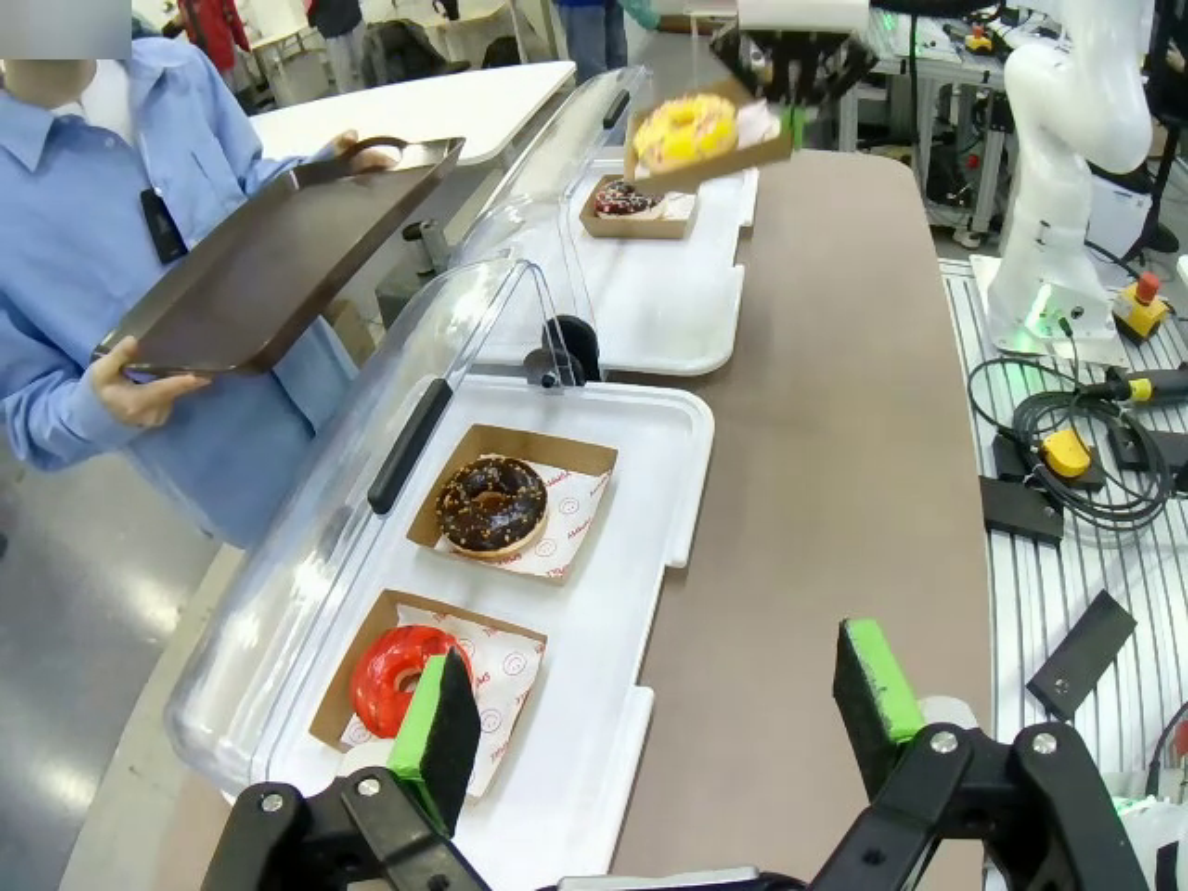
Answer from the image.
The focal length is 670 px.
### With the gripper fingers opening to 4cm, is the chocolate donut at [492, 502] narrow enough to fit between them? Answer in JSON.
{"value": false}

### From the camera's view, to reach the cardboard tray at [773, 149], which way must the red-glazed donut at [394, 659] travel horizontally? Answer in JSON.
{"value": "right"}

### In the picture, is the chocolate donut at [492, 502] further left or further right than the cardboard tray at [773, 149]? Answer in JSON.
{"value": "left"}

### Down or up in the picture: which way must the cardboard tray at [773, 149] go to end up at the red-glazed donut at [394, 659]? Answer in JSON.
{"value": "down"}

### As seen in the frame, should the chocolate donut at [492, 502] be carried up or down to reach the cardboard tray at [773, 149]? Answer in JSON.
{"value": "up"}

